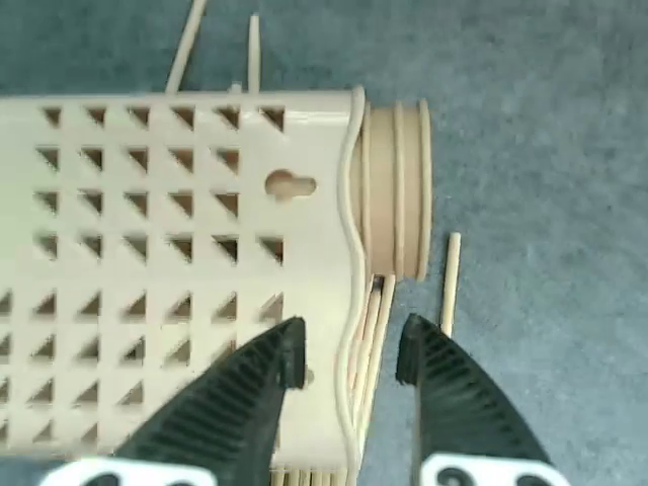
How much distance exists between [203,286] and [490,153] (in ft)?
0.54

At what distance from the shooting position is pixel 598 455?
0.24 meters

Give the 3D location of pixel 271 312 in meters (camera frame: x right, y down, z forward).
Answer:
(-0.024, 0.026, 0.172)

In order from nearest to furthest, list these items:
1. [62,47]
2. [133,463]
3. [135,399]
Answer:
[133,463] → [135,399] → [62,47]

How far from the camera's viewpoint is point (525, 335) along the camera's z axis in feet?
0.79

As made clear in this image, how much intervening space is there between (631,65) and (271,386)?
0.27 metres

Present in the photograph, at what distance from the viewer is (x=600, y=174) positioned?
0.25 meters

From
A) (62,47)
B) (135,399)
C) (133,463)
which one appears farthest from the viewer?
(62,47)

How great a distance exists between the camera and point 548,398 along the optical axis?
0.24m

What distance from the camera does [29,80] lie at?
228 millimetres

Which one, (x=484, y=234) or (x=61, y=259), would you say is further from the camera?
(x=484, y=234)

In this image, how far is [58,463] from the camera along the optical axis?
8.95 inches

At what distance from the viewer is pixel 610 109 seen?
0.25 m

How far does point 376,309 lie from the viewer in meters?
0.23

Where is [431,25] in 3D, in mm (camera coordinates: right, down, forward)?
(51, -116, 244)

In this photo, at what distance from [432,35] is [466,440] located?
8.62 inches

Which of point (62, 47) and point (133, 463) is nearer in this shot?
point (133, 463)

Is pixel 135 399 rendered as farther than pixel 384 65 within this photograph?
No

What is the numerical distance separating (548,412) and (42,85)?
0.31 metres

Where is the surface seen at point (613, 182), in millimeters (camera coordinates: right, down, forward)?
(150, -33, 247)

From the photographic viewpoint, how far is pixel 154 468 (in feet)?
0.25

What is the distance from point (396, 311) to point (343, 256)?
0.08m
